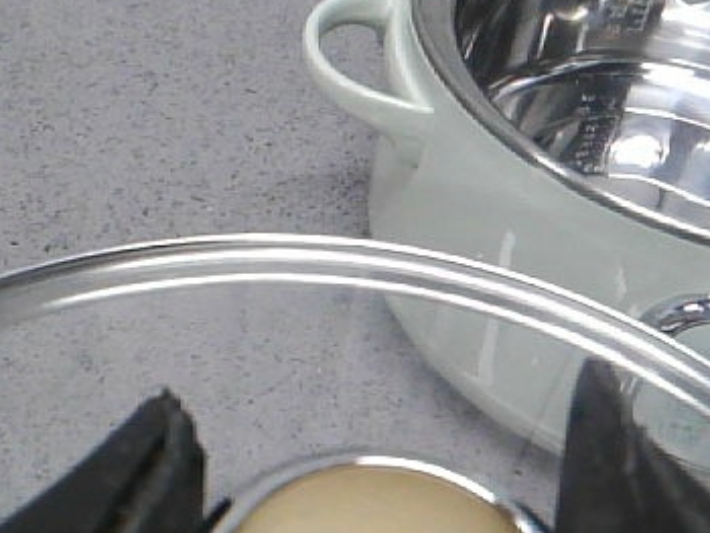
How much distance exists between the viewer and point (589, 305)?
19.2 centimetres

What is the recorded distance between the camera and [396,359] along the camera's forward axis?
0.39m

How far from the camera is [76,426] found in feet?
1.19

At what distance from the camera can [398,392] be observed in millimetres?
382

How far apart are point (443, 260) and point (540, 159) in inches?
3.74

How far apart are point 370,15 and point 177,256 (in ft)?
0.63

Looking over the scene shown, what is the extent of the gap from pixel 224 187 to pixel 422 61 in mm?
168

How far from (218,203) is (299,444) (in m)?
0.14

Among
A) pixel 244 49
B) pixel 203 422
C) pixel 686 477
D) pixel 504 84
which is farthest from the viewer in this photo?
pixel 244 49

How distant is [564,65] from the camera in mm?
448

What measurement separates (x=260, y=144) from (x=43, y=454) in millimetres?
192

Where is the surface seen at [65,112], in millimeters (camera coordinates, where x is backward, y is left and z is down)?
(-492, 140, -75)

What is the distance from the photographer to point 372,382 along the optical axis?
0.38 m

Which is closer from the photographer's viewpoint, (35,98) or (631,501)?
(631,501)

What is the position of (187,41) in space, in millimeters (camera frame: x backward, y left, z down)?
(-542, 90, -122)

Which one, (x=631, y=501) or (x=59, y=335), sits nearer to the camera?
(x=631, y=501)

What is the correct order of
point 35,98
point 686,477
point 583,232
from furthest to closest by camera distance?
point 35,98 > point 583,232 > point 686,477

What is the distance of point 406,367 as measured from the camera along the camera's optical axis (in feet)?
1.28

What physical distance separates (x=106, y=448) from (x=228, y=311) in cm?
29.9

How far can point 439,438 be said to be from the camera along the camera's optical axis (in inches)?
14.47

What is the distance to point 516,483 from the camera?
34.8cm

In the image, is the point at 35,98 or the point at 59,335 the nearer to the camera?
the point at 59,335

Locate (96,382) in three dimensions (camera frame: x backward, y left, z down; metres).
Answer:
(-0.377, 0.096, 0.043)
